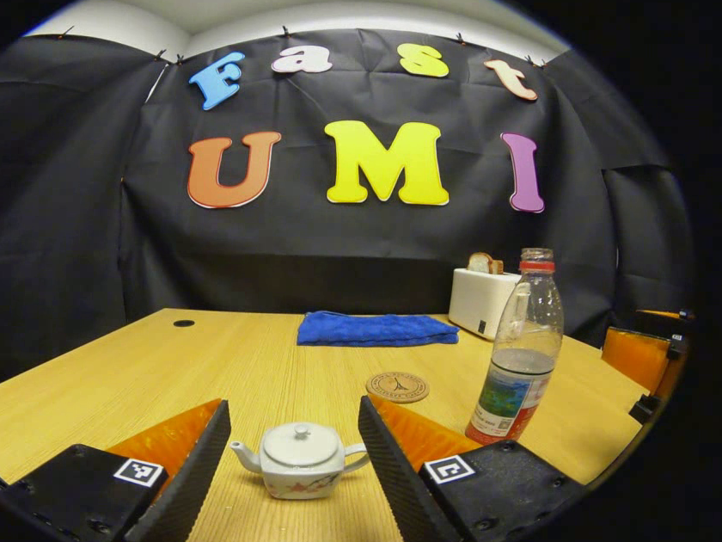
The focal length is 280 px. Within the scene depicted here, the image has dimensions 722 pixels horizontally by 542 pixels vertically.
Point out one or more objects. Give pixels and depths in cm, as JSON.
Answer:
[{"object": "teapot", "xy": [300, 461], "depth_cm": 11.1}, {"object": "wooden table", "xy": [137, 379], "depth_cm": 24.3}]

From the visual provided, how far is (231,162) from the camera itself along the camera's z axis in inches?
26.23

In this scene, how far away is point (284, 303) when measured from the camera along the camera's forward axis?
67.5 cm

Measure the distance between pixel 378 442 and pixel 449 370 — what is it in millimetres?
336

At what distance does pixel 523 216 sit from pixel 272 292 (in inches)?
30.26

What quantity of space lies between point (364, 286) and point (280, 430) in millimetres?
562

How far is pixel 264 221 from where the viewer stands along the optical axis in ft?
2.166

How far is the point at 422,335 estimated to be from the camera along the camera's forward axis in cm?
51.2

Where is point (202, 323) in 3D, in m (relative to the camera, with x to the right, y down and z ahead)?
(-0.354, 0.133, 0.528)

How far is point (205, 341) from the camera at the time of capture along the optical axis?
1.392ft

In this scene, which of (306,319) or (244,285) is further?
(244,285)

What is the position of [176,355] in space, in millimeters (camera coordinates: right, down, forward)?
(-294, 157, 346)

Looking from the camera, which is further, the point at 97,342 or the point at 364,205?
the point at 364,205

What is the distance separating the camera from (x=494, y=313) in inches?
20.67

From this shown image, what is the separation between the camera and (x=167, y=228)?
62.8 centimetres

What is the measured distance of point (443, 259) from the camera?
699mm

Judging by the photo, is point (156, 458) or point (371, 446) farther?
point (371, 446)

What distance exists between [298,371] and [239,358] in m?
0.105
